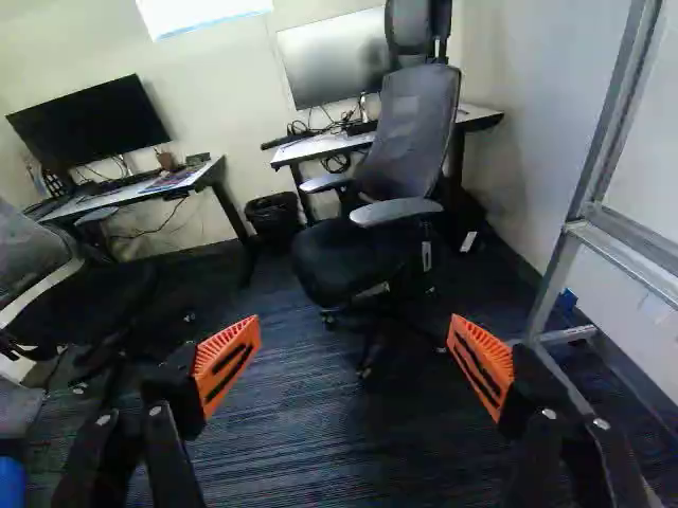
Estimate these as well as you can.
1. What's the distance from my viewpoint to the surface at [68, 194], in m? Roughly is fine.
1.67 m.
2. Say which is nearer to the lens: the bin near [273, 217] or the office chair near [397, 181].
The office chair.
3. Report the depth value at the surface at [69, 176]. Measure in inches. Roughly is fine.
68 in.
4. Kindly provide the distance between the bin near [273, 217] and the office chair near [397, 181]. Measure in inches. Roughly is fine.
47 in.
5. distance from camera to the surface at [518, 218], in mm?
1379 mm.
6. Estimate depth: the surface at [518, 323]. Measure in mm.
1188 mm.
